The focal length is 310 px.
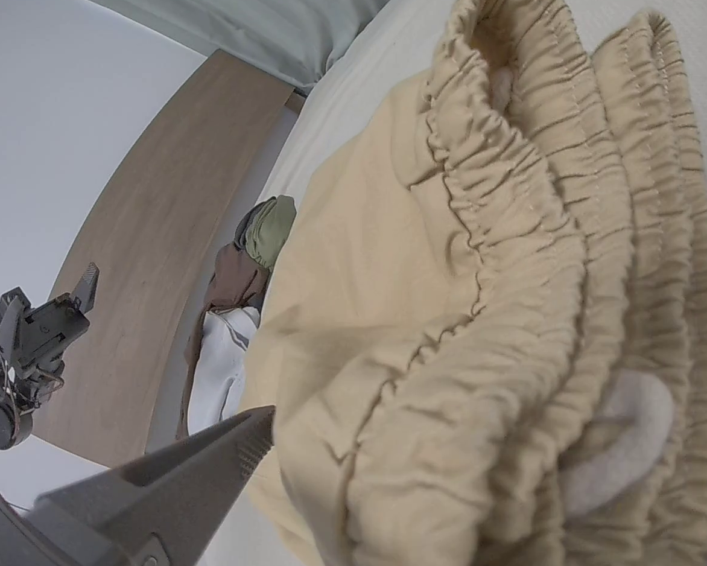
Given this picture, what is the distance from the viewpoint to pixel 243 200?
1067 mm

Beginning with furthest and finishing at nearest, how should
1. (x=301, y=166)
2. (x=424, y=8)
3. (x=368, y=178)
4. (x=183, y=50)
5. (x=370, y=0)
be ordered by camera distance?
1. (x=183, y=50)
2. (x=370, y=0)
3. (x=301, y=166)
4. (x=424, y=8)
5. (x=368, y=178)

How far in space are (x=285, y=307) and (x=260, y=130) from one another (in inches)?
45.89

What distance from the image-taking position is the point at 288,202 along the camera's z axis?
19.48 inches

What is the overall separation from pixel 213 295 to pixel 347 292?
1.418ft

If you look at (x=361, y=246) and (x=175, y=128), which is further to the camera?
(x=175, y=128)

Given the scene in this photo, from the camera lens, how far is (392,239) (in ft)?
0.396

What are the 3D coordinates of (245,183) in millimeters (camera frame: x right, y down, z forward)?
(-396, -345, 1081)

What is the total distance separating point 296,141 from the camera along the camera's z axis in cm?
80.4

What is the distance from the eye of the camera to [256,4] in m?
0.929

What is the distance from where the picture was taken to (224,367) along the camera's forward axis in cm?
38.3

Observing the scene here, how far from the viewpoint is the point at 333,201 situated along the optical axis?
0.532 feet

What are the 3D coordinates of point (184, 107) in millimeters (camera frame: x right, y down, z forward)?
(-655, -625, 1016)

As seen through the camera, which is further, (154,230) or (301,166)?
(154,230)

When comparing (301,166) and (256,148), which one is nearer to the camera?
(301,166)

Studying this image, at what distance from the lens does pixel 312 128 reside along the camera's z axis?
0.648 meters

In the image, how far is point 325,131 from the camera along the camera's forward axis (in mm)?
497

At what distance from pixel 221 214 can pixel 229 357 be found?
76.4cm

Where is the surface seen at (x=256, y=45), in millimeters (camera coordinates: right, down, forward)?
(-457, -972, 1103)

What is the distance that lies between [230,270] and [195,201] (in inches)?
24.48

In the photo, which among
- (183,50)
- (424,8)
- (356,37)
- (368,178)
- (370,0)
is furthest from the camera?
(183,50)

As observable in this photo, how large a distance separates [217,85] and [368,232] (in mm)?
1342

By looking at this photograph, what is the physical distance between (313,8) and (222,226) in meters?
0.855
